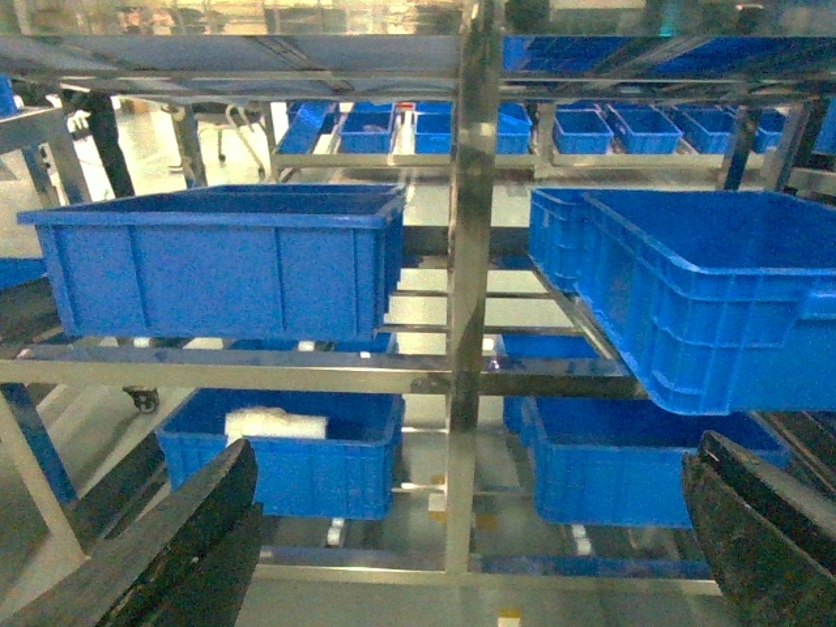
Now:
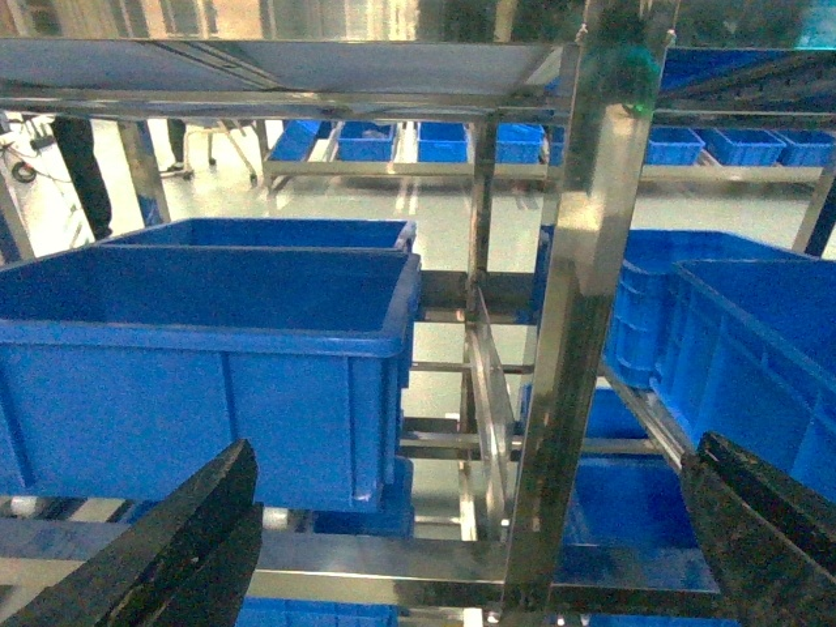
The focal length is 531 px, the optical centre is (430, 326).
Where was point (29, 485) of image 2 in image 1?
[146, 326]
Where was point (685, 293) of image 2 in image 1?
[588, 210]
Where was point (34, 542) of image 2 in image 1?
[154, 357]
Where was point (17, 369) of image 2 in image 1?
[143, 242]
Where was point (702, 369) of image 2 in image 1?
[596, 258]
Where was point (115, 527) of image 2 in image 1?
[203, 349]
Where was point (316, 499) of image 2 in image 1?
[332, 330]
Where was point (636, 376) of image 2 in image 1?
[567, 284]
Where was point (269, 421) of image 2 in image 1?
[303, 275]
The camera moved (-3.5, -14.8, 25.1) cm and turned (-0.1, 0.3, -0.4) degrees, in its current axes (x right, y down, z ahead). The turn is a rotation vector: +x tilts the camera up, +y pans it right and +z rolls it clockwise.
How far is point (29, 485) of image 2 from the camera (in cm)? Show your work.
In image 1: (146, 326)
Lens distortion: small
With the camera's turn undone = (146, 326) rotated by (0.1, -0.3, 0.4) degrees = (142, 323)
Disparity in y = 323 − 485 = -162 px
Pixels from centre = 323 − 326 = -3 px
Depth = (focal length × move down − pixels from centre × move ahead) / disparity = (531 × (-14.8) − (-3) × 25.1) / (-162) = (-7858.8 − (-75.3)) / (-162) = -7783.5 / (-162) = 48.0 cm
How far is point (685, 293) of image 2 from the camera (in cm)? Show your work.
In image 1: (588, 210)
Lens distortion: small
With the camera's turn undone = (588, 210) rotated by (0.1, -0.3, 0.4) degrees = (586, 210)
Disparity in x = 586 − 685 = -99 px
Pixels from centre = 586 − 430 = 156 px
Depth = (focal length × move right − pixels from centre × move ahead) / disparity = (531 × (-3.5) − 156 × 25.1) / (-99) = (-1858.5 − 3915.6) / (-99) = -5774.1 / (-99) = 58.3 cm
